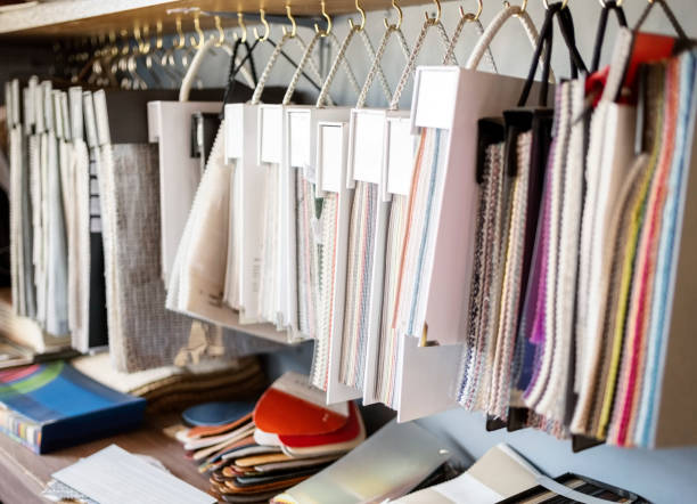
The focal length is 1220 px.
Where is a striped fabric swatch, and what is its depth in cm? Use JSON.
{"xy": [510, 282], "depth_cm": 157.5}
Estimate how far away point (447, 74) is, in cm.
158.7
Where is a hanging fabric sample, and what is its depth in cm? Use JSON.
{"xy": [649, 254], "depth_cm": 140.5}
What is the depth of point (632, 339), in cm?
142.4
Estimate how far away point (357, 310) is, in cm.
186.7
